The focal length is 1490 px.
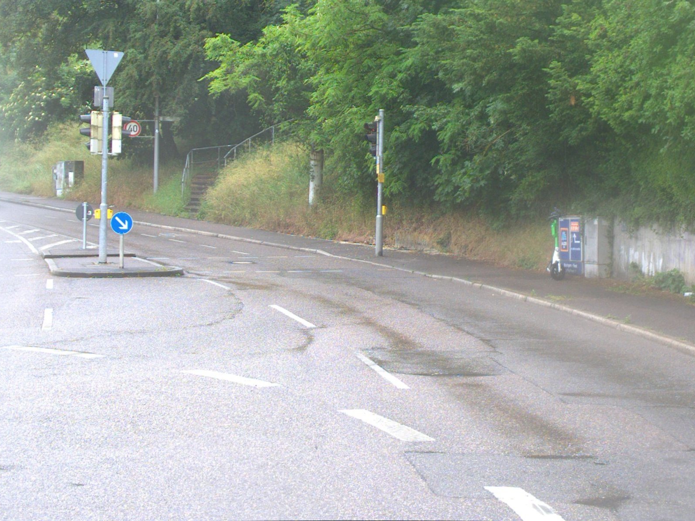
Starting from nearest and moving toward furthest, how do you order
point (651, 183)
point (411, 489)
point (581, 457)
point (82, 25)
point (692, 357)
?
1. point (411, 489)
2. point (581, 457)
3. point (692, 357)
4. point (651, 183)
5. point (82, 25)

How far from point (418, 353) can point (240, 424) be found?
18.0 feet

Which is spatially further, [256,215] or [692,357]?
[256,215]

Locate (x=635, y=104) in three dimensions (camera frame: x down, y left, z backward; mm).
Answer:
(-2270, -4227, -21844)

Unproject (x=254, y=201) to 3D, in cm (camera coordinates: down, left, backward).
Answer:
(-176, 281, -4487)

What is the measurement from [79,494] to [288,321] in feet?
37.0

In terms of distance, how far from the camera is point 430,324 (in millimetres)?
19238

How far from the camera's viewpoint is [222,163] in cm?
5438

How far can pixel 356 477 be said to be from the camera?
882 cm

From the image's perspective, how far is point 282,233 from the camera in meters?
40.8

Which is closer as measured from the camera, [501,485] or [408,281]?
[501,485]

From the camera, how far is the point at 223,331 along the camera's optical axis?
17958 millimetres

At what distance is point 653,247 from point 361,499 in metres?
18.0

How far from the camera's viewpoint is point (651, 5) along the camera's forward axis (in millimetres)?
21587

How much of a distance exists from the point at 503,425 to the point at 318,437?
1.55 metres

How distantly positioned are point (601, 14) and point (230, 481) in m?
17.0

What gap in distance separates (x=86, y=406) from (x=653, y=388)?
505cm

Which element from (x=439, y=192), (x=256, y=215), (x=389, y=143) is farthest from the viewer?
(x=256, y=215)

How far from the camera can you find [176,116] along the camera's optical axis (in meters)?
52.1

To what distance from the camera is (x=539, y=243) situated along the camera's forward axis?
100 ft

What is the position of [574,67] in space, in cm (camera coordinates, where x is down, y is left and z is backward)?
(-302, -359, -2349)

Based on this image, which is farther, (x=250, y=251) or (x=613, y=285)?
(x=250, y=251)

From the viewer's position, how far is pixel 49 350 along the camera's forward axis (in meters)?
16.0
